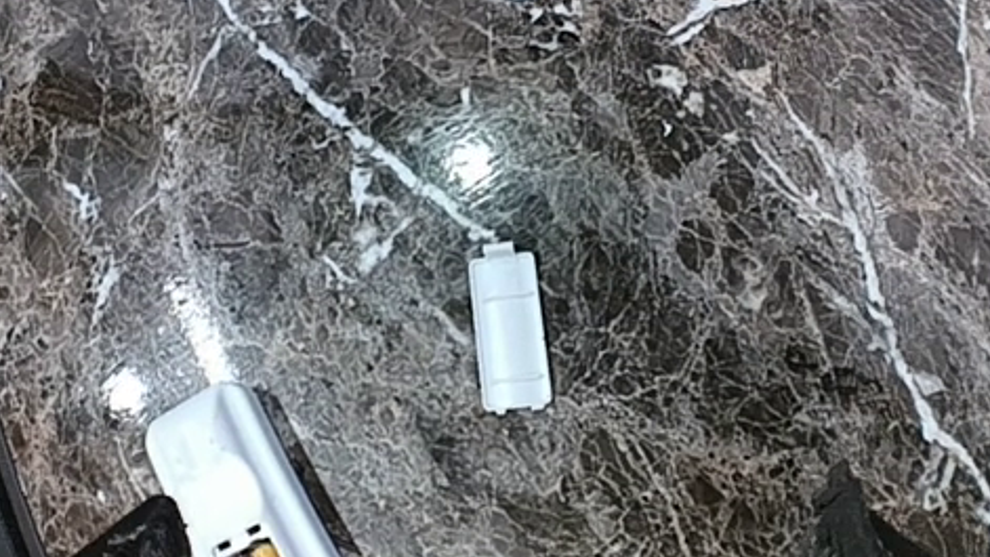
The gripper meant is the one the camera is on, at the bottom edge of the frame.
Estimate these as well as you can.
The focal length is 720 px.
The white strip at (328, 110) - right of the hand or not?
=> no
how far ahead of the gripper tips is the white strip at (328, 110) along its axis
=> 0.22 meters
